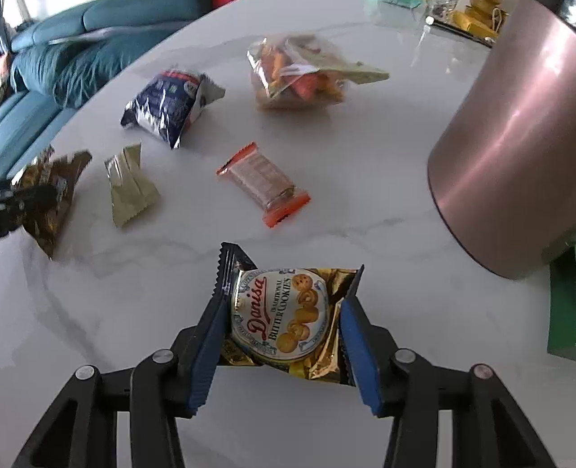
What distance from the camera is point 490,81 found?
10.9 cm

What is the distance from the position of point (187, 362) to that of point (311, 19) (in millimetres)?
459

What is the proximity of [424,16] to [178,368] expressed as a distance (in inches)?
27.83

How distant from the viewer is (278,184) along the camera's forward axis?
0.169m

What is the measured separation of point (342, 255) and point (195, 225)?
0.094 metres

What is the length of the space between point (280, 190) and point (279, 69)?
0.301 feet

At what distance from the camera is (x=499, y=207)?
12.9cm

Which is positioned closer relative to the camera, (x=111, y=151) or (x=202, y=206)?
(x=202, y=206)

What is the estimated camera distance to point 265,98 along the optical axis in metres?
0.200

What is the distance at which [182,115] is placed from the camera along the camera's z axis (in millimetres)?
182

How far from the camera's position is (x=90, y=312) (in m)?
0.140

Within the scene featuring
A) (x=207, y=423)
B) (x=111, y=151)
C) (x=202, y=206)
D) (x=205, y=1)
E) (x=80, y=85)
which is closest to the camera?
(x=207, y=423)

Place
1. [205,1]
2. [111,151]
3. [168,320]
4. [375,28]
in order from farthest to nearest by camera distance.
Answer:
[205,1]
[375,28]
[111,151]
[168,320]

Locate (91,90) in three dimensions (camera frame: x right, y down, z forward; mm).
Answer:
(-705, -518, 707)

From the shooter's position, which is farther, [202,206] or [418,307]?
[202,206]

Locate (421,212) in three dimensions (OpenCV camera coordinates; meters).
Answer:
(0.096, -0.015, 0.181)

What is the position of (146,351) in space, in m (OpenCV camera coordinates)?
(-0.081, 0.068, 0.134)

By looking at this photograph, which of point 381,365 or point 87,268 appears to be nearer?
point 381,365

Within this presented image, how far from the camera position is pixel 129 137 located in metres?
0.206

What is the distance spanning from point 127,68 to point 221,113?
0.639 feet

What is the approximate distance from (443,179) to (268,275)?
0.142 metres

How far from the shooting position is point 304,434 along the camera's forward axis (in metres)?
0.118

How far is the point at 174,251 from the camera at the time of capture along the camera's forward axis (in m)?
0.162
